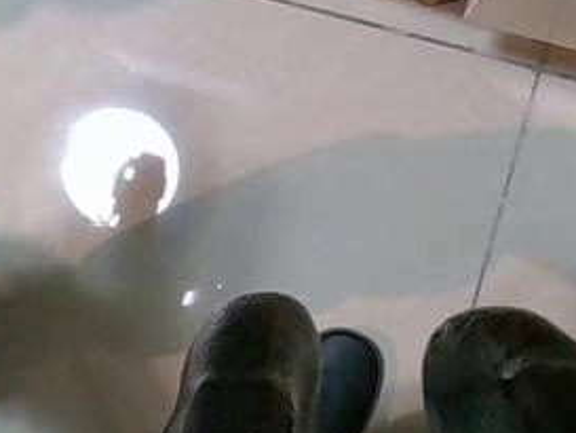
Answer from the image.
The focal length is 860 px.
Operator: How far into the scene is the surface at (x=408, y=77), counting from the camera, in cm?
Robot: Approximately 64.0 centimetres.
Operator: Measure the straight-line distance from the surface at (x=60, y=127) to the surface at (x=408, y=77). I need it in cm.
Robot: Roughly 26.8 centimetres in a straight line.
Operator: How far apart, point to point, are the surface at (x=108, y=256) and the surface at (x=558, y=106), in cm?
Robot: 35.8 centimetres or so.
Operator: Could you estimate how far the surface at (x=558, y=106) is from the camera, in cm?
Robot: That's 63.8 centimetres.
Operator: What depth would a depth sensor at the camera report for the surface at (x=536, y=216), in cm?
Robot: Looks like 64.1 centimetres.
Operator: What is the distance between the surface at (x=536, y=216) and the surface at (x=85, y=313), measured point to point, in cm?
Robot: I'd say 35.2 centimetres.
